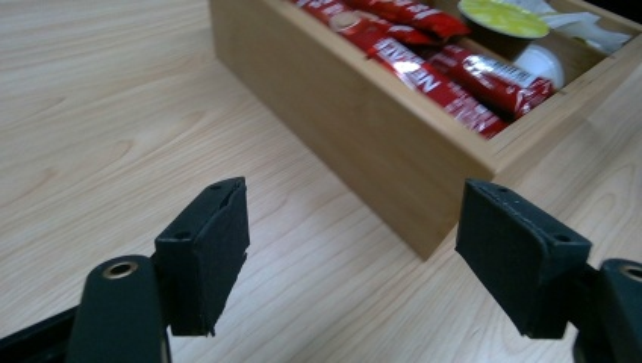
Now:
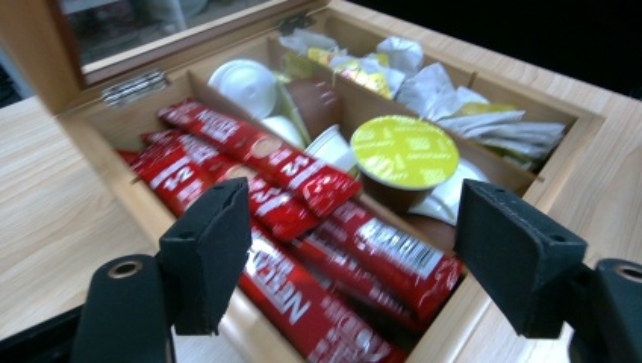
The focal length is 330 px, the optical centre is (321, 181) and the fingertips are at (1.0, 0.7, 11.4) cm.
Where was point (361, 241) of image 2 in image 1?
[469, 65]
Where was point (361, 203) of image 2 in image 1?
[468, 44]
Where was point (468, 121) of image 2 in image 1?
[548, 19]
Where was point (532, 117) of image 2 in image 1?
[603, 26]
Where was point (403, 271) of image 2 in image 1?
[506, 82]
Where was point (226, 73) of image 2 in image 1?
out of view
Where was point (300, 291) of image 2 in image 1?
[432, 75]
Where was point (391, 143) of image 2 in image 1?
[493, 9]
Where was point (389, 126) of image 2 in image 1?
[490, 1]
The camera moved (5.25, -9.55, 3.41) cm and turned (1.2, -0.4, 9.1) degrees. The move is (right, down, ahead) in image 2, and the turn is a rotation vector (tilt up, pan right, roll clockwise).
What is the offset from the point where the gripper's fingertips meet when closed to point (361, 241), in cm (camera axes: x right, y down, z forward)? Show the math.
Same point in image 1: (469, 65)
Lens distortion: small
Corrected for the turn = (469, 65) rotated by (-1.2, 0.4, -9.1) degrees = (451, 50)
Shift in y = 50 − 241 = -191 px
Pixels from centre = 50 − 181 = -131 px
Depth = (focal length × move down − pixels from centre × move ahead) ÷ shift = (330 × (-9.55) − (-131) × 3.41) ÷ (-191) = (-3151.5 − (-446.71)) ÷ (-191) = -2704.79 ÷ (-191) = 14.2 cm
Right of the camera = (x − centre x) × depth ÷ focal length = (361 − 321) × 14.2 ÷ 330 = 1.7 cm
Down from the camera = (y − centre y) × depth ÷ focal length = (241 − 181) × 14.2 ÷ 330 = 2.6 cm
Offset = (right, down, depth) − fingertips = (1.7, 2.6, 14.2) − (1.0, 0.7, 11.4) = (0.7, 1.9, 2.8) cm
Between the fingers? no
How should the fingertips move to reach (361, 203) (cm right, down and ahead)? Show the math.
Same point in image 1: (468, 44)
Lens distortion: small
Corrected for the turn = (468, 44) rotated by (-1.2, 0.4, -9.1) degrees = (447, 30)
Shift in y = 30 − 203 = -173 px
Pixels from centre = 30 − 181 = -151 px
Depth = (focal length × move down − pixels from centre × move ahead) ÷ shift = (330 × (-9.55) − (-151) × 3.41) ÷ (-173) = (-3151.5 − (-514.91)) ÷ (-173) = -2636.59 ÷ (-173) = 15.2 cm
Right of the camera = (x − centre x) × depth ÷ focal length = (361 − 321) × 15.2 ÷ 330 = 1.8 cm
Down from the camera = (y − centre y) × depth ÷ focal length = (203 − 181) × 15.2 ÷ 330 = 1.0 cm
Offset = (right, down, depth) − fingertips = (1.8, 1.0, 15.2) − (1.0, 0.7, 11.4) = (0.8, 0.3, 3.8) cm
Between the fingers? no
